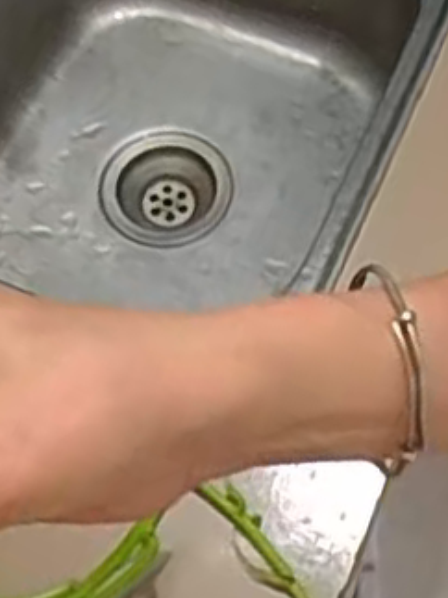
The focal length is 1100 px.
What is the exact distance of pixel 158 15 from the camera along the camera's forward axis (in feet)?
3.124

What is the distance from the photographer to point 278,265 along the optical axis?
863 millimetres

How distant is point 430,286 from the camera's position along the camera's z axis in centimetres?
34.0

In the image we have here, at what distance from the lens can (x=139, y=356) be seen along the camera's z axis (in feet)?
0.906

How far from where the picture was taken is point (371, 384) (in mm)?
315

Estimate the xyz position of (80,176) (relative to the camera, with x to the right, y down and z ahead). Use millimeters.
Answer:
(-121, -103, 917)

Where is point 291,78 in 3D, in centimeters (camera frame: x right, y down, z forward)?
(5.9, -19.0, 94.0)

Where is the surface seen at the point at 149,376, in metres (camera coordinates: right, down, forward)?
(-0.019, 0.019, 0.275)

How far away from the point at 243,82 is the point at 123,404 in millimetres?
714

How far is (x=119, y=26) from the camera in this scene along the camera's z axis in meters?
0.957

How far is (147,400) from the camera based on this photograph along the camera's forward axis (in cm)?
27.3

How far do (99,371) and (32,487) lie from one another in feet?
0.104

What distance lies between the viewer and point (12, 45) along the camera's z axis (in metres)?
0.925

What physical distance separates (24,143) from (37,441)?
695 mm

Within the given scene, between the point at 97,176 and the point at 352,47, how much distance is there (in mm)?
246

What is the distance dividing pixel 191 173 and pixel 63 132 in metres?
0.116

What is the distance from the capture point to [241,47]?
0.950m

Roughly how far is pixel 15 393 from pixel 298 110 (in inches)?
27.82
